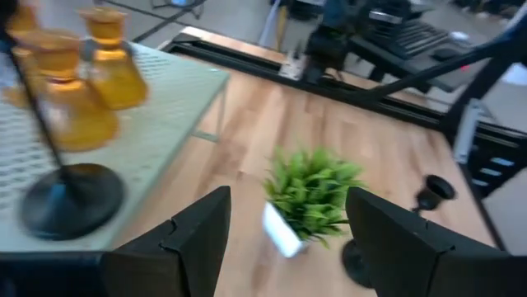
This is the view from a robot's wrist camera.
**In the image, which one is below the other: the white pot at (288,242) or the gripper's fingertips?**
the white pot at (288,242)

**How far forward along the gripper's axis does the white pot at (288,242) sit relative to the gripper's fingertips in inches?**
6.9

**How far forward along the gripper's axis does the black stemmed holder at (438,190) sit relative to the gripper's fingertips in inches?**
5.7

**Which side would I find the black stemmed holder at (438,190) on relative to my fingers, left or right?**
right

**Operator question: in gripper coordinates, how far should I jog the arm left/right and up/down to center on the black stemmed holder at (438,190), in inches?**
right: 6.5; down: 2.9

